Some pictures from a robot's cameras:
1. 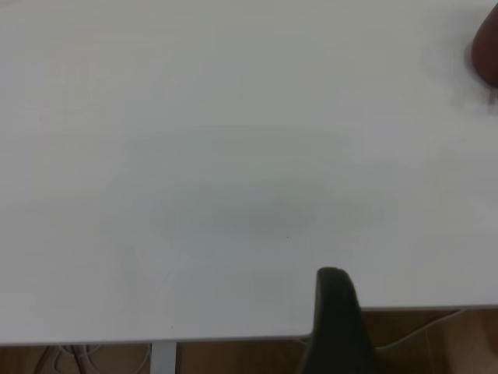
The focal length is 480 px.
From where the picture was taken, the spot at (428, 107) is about 0.552 m away.
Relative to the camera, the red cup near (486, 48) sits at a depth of 0.537 m.
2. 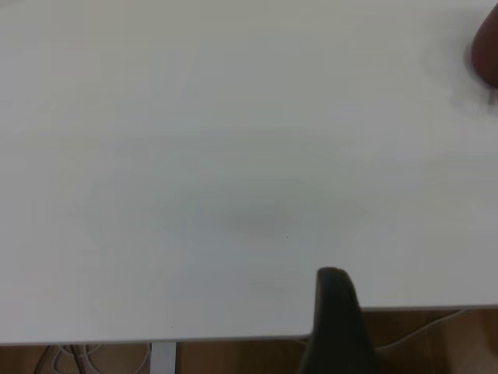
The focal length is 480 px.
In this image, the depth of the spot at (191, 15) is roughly 0.610 m.
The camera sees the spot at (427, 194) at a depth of 0.509 m.
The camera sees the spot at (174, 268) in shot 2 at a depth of 0.479 m.
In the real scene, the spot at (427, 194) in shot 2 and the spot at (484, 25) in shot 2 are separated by 0.208 m, point to point.
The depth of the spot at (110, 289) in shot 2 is 0.472 m.
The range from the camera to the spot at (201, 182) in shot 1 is 0.517 m.
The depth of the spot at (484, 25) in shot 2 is 0.541 m.
